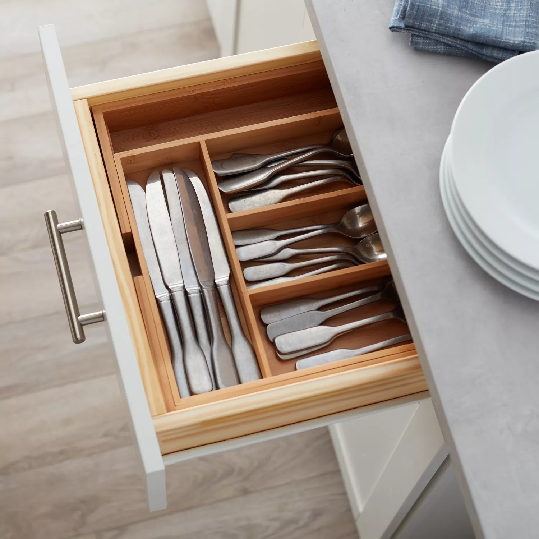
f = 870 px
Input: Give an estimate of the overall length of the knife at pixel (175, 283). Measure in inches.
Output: Looks like 9.6 in.
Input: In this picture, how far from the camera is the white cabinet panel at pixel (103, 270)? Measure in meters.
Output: The depth is 0.749 m.
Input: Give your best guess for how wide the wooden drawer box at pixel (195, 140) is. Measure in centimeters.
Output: roughly 40.2 cm
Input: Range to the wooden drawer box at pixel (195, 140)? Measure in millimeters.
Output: 975 mm or so.
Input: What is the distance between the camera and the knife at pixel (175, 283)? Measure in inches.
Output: About 37.2 in from the camera.
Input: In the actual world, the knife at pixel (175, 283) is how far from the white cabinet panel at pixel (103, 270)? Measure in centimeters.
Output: That's roughly 20.0 cm.
